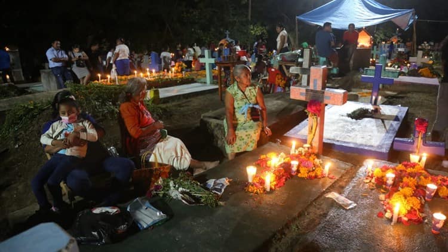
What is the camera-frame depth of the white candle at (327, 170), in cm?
389.1
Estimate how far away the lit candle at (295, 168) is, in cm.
393.4
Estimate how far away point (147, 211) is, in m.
2.92
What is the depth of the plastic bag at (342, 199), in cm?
326.6
